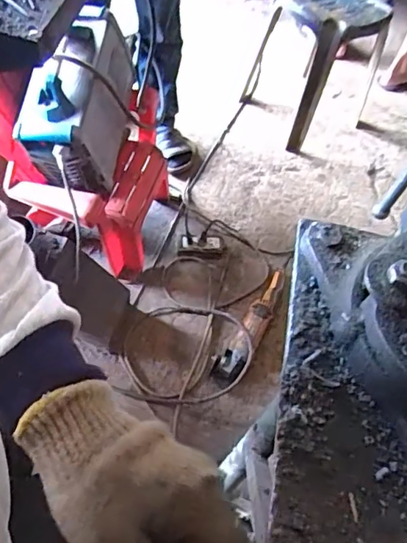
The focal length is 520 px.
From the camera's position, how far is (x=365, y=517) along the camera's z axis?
13.77 inches

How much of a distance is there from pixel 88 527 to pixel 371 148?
67.93 inches

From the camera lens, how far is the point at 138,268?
1.462m

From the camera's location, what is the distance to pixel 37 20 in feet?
2.528

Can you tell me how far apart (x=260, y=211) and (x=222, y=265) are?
0.891 feet

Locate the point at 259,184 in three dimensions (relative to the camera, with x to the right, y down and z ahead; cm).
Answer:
(17.9, -28.2, 171.5)

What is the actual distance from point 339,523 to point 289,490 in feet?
0.123

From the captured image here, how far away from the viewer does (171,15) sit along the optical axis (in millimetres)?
1393

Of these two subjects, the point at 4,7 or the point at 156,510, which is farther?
the point at 4,7

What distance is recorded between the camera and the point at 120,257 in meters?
1.363

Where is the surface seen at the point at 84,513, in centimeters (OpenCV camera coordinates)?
(-5.9, 12.1, 25.4)

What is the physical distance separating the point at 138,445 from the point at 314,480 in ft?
0.473

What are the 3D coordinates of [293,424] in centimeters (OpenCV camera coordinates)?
(6.1, 10.4, 35.9)

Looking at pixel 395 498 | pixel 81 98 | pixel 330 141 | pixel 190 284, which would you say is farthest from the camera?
pixel 330 141

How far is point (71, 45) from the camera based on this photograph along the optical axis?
1.144 m

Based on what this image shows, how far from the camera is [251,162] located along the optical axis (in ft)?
5.714

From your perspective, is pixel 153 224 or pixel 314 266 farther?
pixel 153 224

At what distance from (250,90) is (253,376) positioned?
109.2 cm

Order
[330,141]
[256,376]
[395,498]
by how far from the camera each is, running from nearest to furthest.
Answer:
[395,498] → [256,376] → [330,141]

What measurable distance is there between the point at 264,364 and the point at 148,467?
1.104 m

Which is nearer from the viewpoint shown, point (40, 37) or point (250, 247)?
point (40, 37)

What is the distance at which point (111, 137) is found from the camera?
1239 mm

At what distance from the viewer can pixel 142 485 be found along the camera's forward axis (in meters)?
0.259
